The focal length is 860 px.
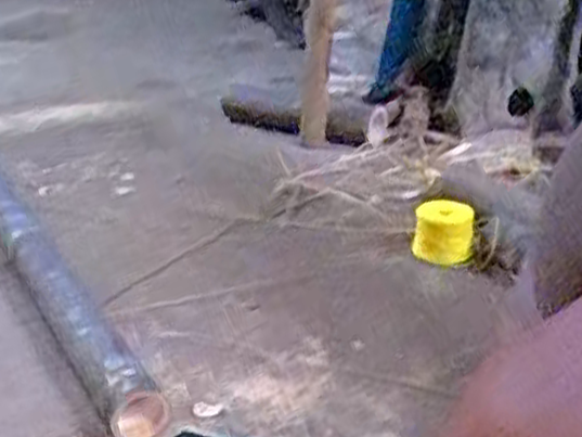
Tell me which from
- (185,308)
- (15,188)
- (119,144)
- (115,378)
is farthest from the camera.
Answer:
(119,144)

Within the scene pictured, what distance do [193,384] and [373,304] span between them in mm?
302

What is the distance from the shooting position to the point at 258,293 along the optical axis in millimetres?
1202

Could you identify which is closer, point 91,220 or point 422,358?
point 422,358

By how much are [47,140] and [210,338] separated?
0.884m

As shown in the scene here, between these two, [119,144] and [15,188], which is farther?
[119,144]

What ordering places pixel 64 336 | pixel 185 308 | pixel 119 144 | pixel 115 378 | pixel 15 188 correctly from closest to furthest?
pixel 115 378 < pixel 64 336 < pixel 185 308 < pixel 15 188 < pixel 119 144

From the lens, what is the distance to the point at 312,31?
1.764 metres

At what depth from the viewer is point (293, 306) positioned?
1.179 meters

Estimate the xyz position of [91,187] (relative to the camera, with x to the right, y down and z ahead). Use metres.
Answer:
(-0.355, -0.056, 1.529)

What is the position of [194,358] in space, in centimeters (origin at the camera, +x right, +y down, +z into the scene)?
(-11.6, 16.9, 103.7)

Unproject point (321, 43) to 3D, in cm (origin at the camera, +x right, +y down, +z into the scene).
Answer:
(6.1, -35.0, 174.4)

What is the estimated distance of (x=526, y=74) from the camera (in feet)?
5.673

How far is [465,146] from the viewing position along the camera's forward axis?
165.2 cm

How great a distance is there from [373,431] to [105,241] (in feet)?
2.092

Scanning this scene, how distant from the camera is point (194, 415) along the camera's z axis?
3.039 ft

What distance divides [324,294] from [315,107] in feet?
2.039

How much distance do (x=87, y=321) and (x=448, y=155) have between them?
85.5cm

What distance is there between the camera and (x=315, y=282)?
1.245m

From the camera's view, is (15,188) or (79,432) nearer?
(79,432)

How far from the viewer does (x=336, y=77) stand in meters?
1.825

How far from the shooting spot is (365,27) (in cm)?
188.4

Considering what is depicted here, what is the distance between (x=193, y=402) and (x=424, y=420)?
0.834ft
